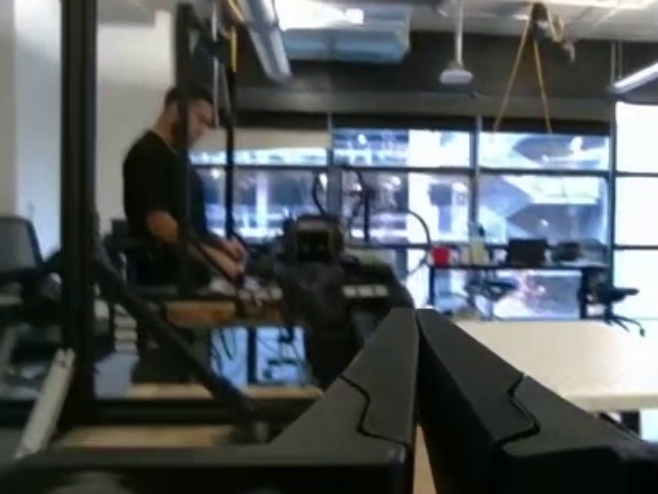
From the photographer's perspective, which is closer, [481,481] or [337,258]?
[481,481]

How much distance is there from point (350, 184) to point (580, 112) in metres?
2.163

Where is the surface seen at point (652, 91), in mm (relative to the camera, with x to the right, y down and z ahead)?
(2902, -1400, 4514)

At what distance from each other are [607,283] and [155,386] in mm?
4506

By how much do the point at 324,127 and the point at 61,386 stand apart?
4.215 meters

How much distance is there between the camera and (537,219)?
4650mm

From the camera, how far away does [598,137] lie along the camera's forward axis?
15.072 ft

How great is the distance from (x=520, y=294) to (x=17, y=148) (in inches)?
154.34

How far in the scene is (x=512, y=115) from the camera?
15.274 ft

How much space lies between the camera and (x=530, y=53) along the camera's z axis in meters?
4.644

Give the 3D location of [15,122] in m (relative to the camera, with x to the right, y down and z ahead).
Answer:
(-1.798, -0.721, 3.223)

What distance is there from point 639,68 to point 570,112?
74.7cm

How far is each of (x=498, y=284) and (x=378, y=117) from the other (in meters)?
1.826

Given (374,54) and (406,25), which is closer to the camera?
(406,25)

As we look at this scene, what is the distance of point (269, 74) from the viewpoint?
463.3cm

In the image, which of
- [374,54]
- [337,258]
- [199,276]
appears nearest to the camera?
[337,258]

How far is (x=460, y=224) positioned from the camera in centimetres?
469.0

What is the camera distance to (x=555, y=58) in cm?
462.0

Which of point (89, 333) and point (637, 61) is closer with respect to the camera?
point (89, 333)

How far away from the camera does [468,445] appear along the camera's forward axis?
0.226 feet

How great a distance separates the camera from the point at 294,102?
15.498 ft

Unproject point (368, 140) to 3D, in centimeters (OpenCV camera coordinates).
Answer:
(36.3, -94.9, 473.5)

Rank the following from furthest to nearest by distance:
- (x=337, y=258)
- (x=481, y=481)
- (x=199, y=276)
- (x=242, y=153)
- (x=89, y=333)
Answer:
(x=242, y=153) → (x=199, y=276) → (x=89, y=333) → (x=337, y=258) → (x=481, y=481)
